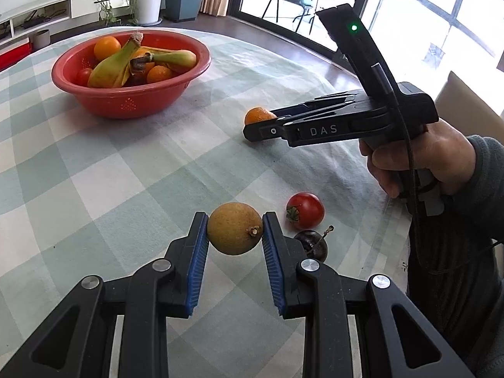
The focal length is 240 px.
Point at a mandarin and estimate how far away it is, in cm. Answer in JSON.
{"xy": [257, 115], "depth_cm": 24.3}
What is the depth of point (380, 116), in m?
0.141
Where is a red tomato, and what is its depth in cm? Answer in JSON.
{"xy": [306, 210], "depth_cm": 17.5}
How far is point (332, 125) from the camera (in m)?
0.160
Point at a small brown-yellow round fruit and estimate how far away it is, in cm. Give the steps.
Position in the image: (234, 229)
Endpoints: (207, 229), (263, 229)
Size in the image = 263 - 207 = 56 px
Actual size: about 2.6 cm
Distance from the camera = focal length * actual size / size in the image = 240 * 2.6 / 56 = 11.1 cm
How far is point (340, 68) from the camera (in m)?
1.925
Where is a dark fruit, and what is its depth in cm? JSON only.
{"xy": [314, 245], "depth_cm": 15.3}
